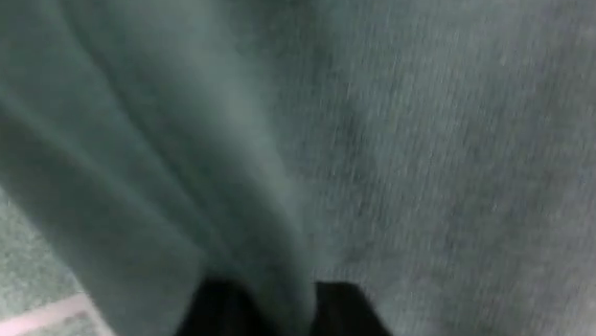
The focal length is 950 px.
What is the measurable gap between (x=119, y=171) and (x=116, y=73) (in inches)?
0.49

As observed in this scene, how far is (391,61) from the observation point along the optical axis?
0.12 meters

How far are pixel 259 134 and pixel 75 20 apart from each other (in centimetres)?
2.6

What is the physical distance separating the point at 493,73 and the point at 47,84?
5.5cm

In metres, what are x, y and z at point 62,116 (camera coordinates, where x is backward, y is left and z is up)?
(-0.112, 0.028, 0.006)

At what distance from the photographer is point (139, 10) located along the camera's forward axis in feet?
0.35

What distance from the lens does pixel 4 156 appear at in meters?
0.12

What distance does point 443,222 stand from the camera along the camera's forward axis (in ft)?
0.41

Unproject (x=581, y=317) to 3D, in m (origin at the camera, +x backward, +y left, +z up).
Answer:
(-0.133, -0.038, -0.020)

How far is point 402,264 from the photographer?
0.13 meters

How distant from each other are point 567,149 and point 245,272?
1.75 inches

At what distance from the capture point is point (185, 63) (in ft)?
0.36

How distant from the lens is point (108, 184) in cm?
11.6

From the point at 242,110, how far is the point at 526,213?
0.04 m

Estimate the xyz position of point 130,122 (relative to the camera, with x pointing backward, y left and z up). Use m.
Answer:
(-0.112, 0.020, 0.005)

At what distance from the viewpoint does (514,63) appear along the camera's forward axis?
12.0 centimetres

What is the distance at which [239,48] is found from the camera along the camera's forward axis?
11.4 cm

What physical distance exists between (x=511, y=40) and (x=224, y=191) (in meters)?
0.04
